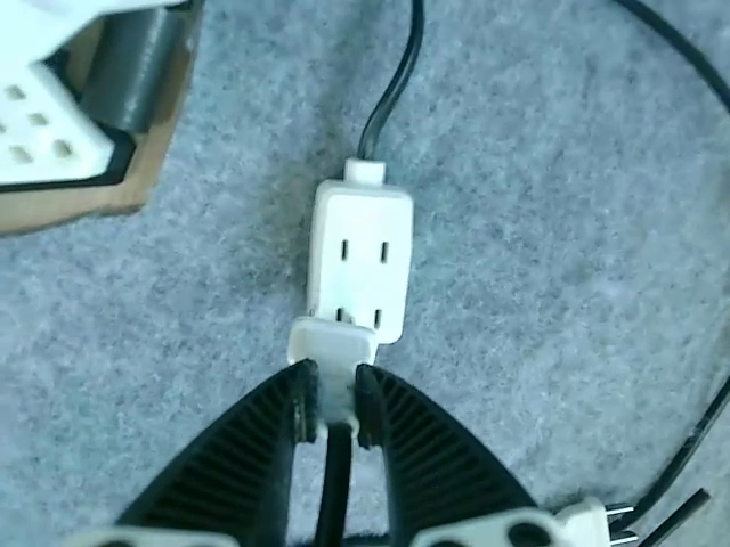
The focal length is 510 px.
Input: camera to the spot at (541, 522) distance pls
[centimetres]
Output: About 7.7 centimetres from the camera.
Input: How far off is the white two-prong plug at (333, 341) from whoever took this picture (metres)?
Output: Looks like 0.132 metres.
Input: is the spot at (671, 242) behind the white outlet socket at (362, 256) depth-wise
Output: yes
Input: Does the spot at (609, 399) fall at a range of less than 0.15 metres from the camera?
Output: no
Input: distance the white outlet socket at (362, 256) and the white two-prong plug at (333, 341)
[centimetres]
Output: I get 2.8 centimetres.
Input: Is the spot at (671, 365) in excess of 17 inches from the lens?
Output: no
